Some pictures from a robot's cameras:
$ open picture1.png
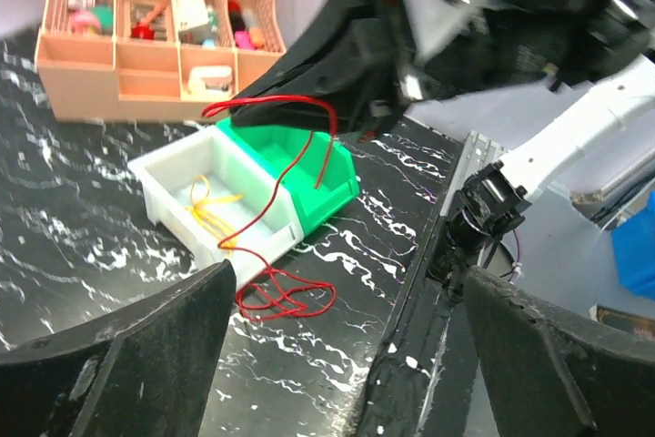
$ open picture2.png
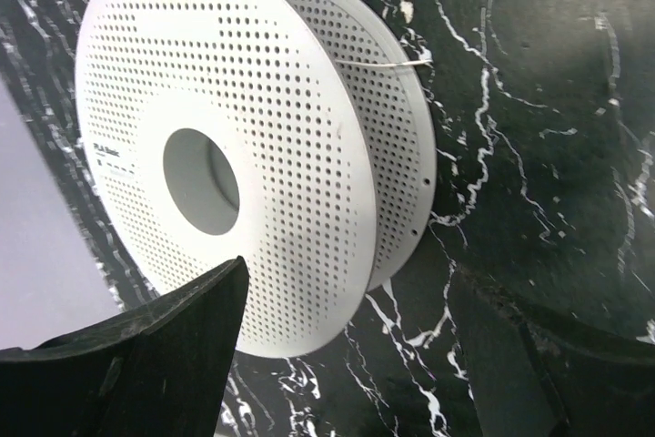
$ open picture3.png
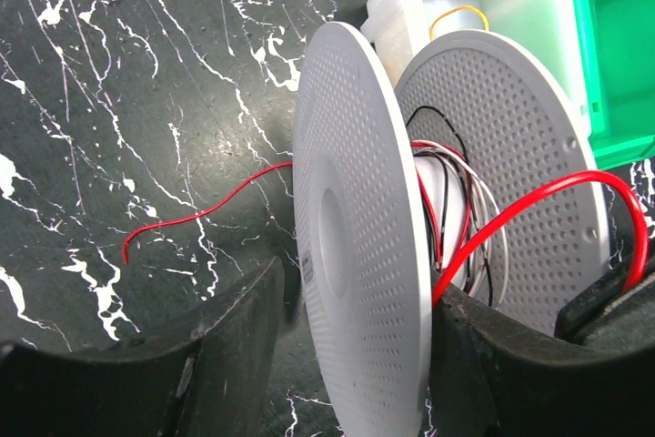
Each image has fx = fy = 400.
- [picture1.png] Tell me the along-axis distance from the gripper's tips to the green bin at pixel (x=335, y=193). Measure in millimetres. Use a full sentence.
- The forward distance from the fingertips along the tool axis to the green bin at pixel (x=335, y=193) is 300 millimeters.
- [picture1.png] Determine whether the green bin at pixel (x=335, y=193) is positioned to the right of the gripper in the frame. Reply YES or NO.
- NO
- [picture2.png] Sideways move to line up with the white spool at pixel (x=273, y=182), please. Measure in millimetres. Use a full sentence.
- To be in line with the white spool at pixel (x=273, y=182), the fingertips should slide 30 millimeters to the left.
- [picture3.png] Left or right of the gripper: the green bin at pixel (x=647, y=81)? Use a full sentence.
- Horizontally, the green bin at pixel (x=647, y=81) is offset from the gripper to the right.
